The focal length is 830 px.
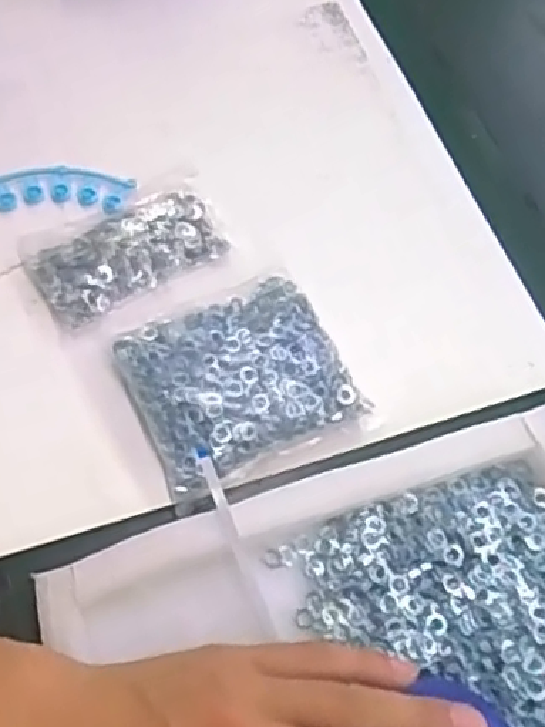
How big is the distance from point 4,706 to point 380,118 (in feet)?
1.425

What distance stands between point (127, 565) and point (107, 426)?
9.1 centimetres

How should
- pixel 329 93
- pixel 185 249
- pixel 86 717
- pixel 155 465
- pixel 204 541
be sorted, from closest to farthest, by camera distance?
pixel 86 717 → pixel 204 541 → pixel 155 465 → pixel 185 249 → pixel 329 93

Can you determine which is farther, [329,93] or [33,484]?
[329,93]

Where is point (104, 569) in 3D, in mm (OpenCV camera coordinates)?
(-86, 103, 422)

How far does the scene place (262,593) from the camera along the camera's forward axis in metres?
0.438

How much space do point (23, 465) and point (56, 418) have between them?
33mm

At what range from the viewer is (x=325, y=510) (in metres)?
0.444

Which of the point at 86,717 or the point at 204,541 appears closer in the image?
the point at 86,717

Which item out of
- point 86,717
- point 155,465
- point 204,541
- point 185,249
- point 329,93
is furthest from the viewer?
point 329,93

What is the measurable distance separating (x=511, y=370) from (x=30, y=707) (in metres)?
0.323

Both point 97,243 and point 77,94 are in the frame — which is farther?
point 77,94

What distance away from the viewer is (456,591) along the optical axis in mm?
439

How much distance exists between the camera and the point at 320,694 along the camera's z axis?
0.362m

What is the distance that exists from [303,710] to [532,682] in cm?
13.0

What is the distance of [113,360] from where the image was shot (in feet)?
1.622

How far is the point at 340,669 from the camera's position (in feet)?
1.244

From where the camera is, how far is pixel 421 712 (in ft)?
1.200

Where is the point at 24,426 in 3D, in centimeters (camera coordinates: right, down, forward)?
(-14.9, 3.8, 49.0)

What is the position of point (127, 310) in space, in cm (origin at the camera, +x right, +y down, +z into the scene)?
(-9.0, -3.3, 50.5)

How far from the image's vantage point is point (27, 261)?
51.3 cm

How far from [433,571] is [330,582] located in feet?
0.168

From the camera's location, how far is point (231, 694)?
352mm
